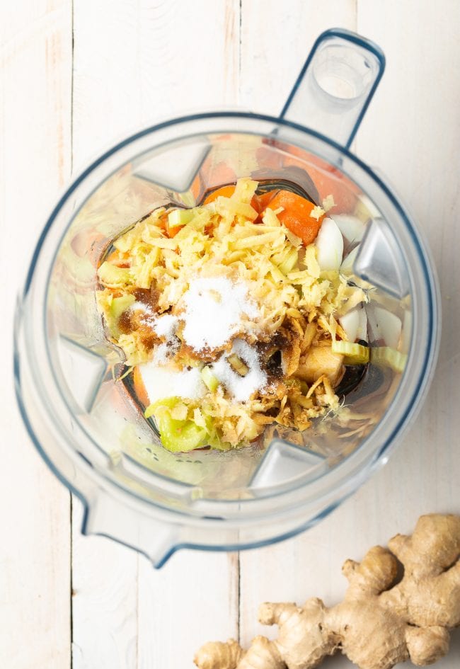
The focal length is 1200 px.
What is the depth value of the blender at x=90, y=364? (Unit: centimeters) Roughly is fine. 59 cm or so.
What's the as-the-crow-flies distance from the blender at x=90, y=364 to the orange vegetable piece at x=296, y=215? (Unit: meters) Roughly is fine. 0.13 m or so.
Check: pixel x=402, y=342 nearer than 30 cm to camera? no
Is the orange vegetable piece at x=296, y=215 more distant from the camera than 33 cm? yes
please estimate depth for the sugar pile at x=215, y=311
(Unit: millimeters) It's roughly 566 mm from the lens.
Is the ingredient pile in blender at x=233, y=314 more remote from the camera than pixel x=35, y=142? no
